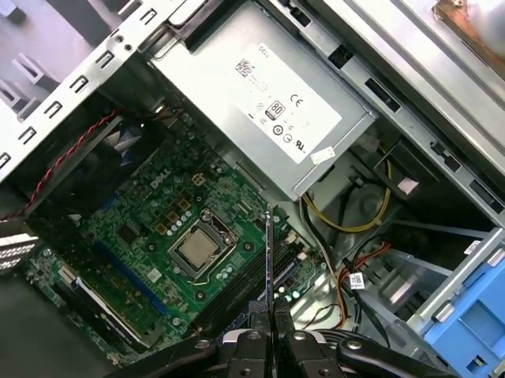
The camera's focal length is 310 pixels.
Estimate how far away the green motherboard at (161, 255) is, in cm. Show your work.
True size ~ 24.5 cm
Edge pixels: (71, 318), (255, 191)
Size in the image = sqrt((255 - 71)**2 + (318 - 191)**2) = 224 px
Depth = focal length * true size / size in the image = 310 * 24.5 / 224 = 33.9 cm
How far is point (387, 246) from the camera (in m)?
0.31
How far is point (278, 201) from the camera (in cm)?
35.2
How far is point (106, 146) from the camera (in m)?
0.23
